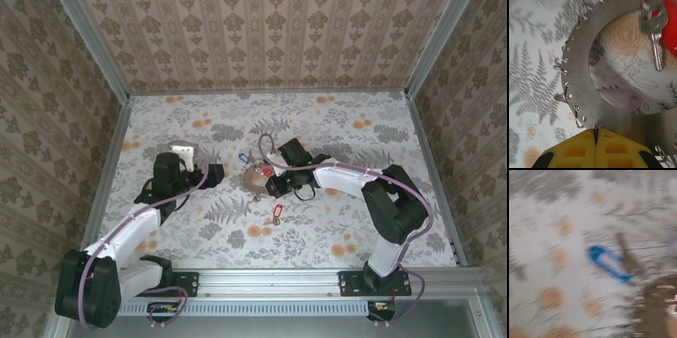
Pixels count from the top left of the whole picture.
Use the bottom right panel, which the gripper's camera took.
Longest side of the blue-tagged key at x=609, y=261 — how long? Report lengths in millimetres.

51

